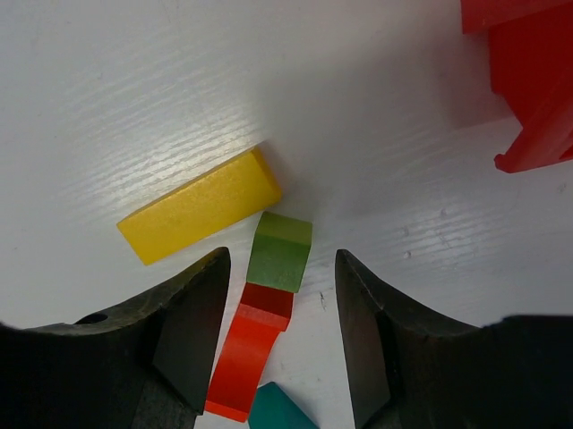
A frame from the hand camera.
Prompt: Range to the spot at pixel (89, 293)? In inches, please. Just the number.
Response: 7.6

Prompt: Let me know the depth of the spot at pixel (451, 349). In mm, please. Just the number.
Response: 44

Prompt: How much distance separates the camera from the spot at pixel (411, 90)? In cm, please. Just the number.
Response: 14.5

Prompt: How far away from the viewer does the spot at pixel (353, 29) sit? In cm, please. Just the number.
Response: 13.8

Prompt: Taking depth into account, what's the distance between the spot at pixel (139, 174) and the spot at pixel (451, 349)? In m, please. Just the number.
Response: 0.158

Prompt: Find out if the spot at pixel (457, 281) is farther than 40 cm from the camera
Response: no

